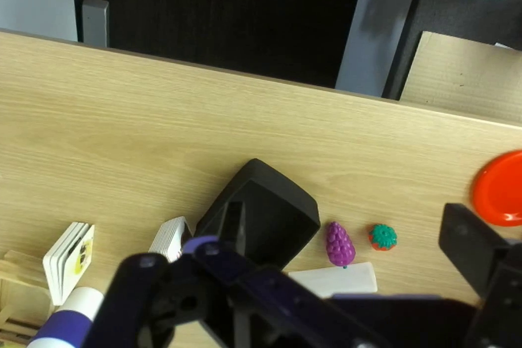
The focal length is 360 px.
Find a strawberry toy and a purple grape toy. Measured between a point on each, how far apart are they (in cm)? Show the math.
Strawberry toy: at (382, 237), depth: about 58.2 cm
Purple grape toy: at (340, 245), depth: about 59.2 cm
Difference in the image plane: about 6.6 cm
Depth difference = 59.2 - 58.2 = 1.0 cm
Total distance = sqrt(difference in the image plane^2 + depth difference^2) = sqrt(6.6^2 + 1.0^2) = 6.7 cm
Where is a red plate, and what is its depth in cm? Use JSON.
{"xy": [518, 188], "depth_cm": 58.5}
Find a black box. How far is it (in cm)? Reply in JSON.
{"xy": [285, 182], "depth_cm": 55.8}
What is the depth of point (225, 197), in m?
0.527
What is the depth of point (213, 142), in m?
0.549
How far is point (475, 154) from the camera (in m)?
0.560
